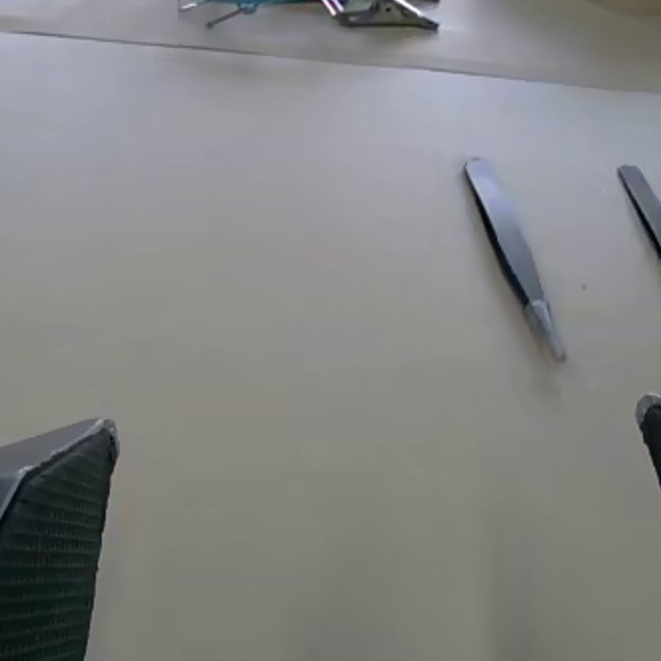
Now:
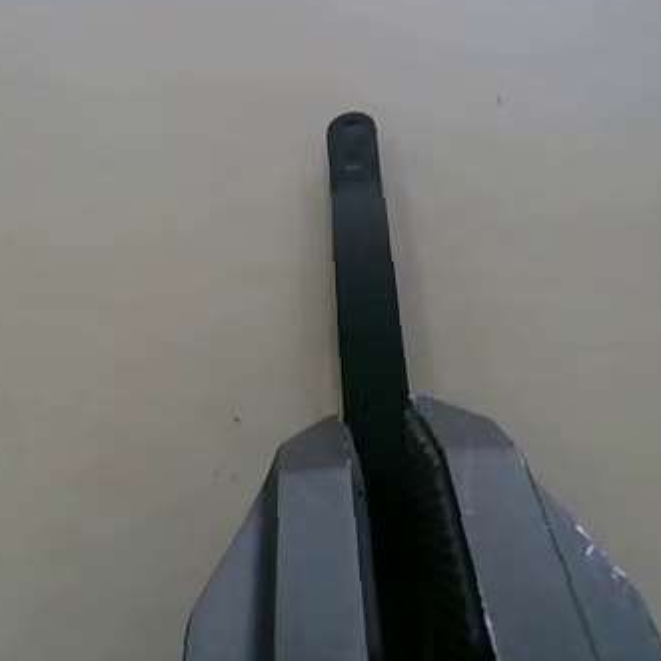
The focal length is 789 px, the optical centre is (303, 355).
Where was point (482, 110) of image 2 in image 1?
[509, 154]
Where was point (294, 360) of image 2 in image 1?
[456, 233]
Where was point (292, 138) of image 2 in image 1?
[423, 164]
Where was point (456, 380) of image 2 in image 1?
[528, 237]
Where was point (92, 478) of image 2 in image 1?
[386, 266]
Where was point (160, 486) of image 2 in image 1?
[416, 268]
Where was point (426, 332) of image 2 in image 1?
[510, 223]
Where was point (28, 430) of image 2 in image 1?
[350, 255]
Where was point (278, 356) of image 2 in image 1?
[448, 232]
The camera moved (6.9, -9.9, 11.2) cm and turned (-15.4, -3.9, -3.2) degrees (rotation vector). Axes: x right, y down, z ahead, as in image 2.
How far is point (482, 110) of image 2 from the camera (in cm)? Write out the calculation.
Match in image 1: (509, 154)
Lens distortion: small
With the camera's turn undone = (509, 154) rotated by (15.4, 3.9, 3.2) degrees = (614, -87)
Shift in y = -87 - 110 = -197 px
Pixels from centre = -87 - 355 = -442 px
Depth = (focal length * move down - pixels from centre * move ahead) / shift = (789 * (-9.9) - (-442) * 11.2) / (-197) = (-7811.1 - (-4950.4)) / (-197) = -2860.7 / (-197) = 14.5 cm
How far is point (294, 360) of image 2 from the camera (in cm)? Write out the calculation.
Match in image 1: (456, 233)
Lens distortion: small
With the camera's turn undone = (456, 233) rotated by (15.4, 3.9, 3.2) degrees = (542, 8)
Shift in y = 8 - 360 = -352 px
Pixels from centre = 8 - 355 = -347 px
Depth = (focal length * move down - pixels from centre * move ahead) / shift = (789 * (-9.9) - (-347) * 11.2) / (-352) = (-7811.1 - (-3886.4)) / (-352) = -3924.7 / (-352) = 11.1 cm
